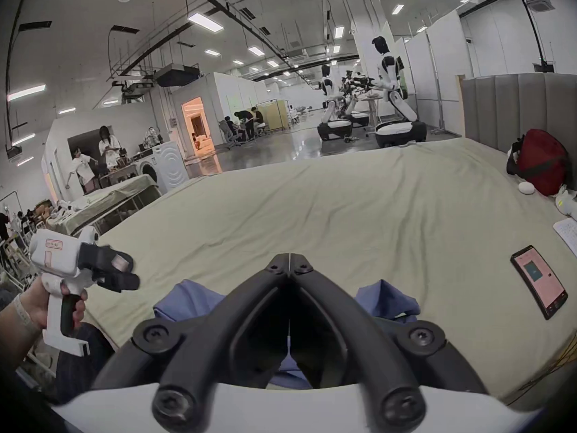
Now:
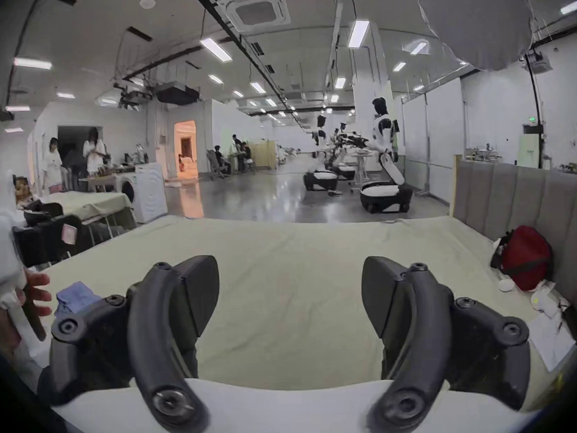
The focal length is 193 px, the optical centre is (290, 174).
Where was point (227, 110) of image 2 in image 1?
[231, 79]
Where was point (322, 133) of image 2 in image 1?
[328, 82]
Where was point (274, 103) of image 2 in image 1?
[276, 65]
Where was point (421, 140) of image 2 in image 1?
[429, 78]
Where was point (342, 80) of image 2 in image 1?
[341, 29]
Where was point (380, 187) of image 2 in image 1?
[393, 125]
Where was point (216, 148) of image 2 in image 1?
[227, 118]
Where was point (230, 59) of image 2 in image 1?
[221, 28]
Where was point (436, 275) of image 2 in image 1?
[453, 180]
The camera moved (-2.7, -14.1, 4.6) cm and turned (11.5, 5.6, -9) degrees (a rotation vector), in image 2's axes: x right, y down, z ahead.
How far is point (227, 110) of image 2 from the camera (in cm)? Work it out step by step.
In image 1: (231, 79)
Lens distortion: too large to triangulate
Depth ≈ 749.0 cm
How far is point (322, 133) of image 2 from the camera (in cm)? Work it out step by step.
In image 1: (328, 82)
Lens distortion: too large to triangulate
Depth ≈ 374.1 cm
